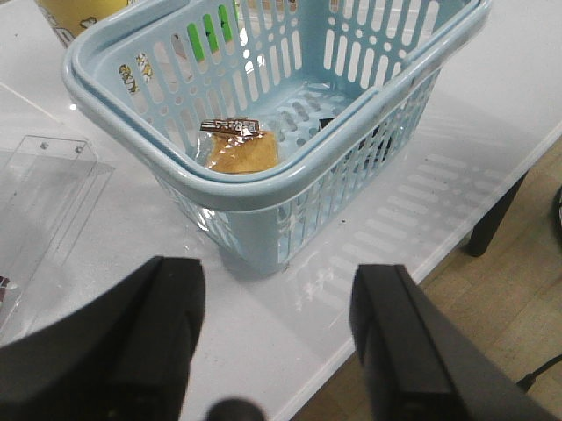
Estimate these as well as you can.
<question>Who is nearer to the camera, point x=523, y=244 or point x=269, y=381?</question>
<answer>point x=269, y=381</answer>
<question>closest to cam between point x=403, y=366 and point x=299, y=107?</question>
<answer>point x=403, y=366</answer>
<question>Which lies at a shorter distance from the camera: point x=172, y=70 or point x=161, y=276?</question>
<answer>point x=161, y=276</answer>
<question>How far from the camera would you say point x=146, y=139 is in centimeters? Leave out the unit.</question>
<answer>27.8</answer>
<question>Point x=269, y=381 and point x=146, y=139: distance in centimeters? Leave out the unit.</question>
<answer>22.3</answer>
